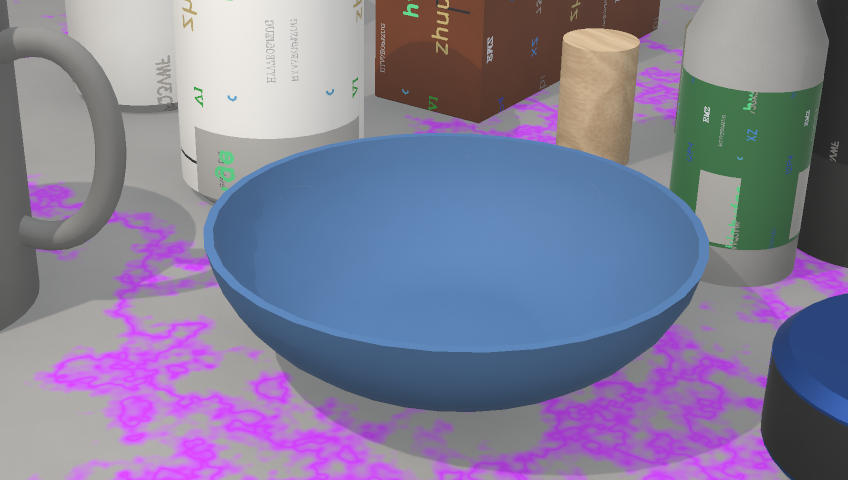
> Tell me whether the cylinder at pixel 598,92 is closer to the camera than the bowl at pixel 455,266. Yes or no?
no
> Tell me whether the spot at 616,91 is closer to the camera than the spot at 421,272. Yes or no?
no
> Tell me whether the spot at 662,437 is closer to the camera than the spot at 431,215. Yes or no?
yes
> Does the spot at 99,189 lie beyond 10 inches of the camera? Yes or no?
yes
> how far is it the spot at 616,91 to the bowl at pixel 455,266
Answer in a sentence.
The distance from the spot at 616,91 to the bowl at pixel 455,266 is 5.1 inches.
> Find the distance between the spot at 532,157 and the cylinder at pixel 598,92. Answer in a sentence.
The 3D distance between the spot at 532,157 and the cylinder at pixel 598,92 comes to 3.5 inches.
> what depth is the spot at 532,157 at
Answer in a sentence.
The picture puts the spot at 532,157 at a depth of 19.5 inches.
